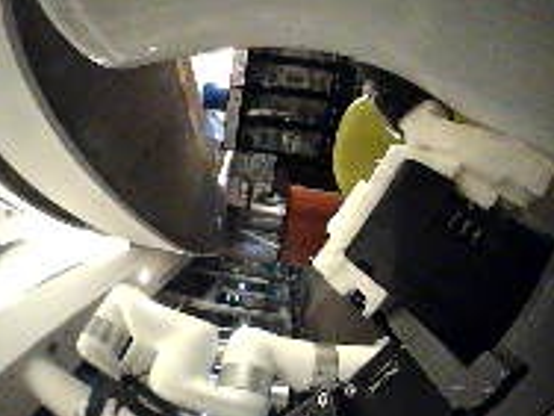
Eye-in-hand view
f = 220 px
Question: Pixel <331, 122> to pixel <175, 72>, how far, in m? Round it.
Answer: Measured in 3D, the distance from pixel <331, 122> to pixel <175, 72> is 2.19 m.

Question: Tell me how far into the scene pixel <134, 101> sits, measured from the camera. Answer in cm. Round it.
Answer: The estimated depth of pixel <134, 101> from the camera is 170 cm.

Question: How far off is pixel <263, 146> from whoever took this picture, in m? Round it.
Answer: The depth of pixel <263, 146> is 3.41 m.

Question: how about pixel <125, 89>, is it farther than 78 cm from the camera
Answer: yes

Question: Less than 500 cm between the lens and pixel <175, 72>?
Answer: yes

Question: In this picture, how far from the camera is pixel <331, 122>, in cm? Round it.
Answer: Relative to the camera, pixel <331, 122> sits at a depth of 318 cm.

